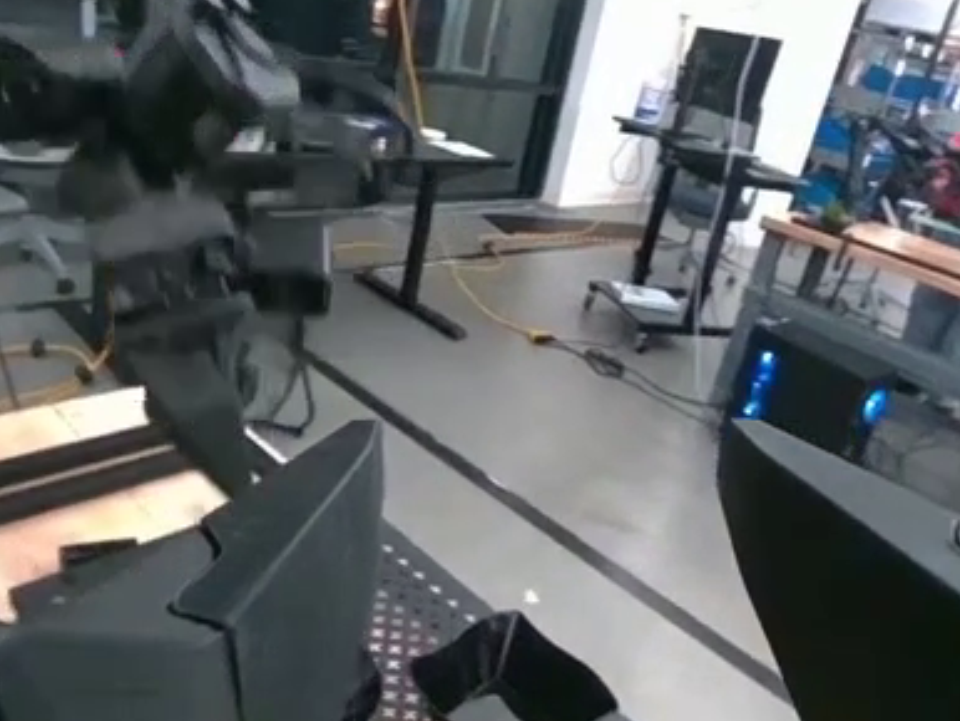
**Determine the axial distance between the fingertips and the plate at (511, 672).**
Looks like 0.262 m.

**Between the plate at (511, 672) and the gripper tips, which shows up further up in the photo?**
The gripper tips are further up in the photo.

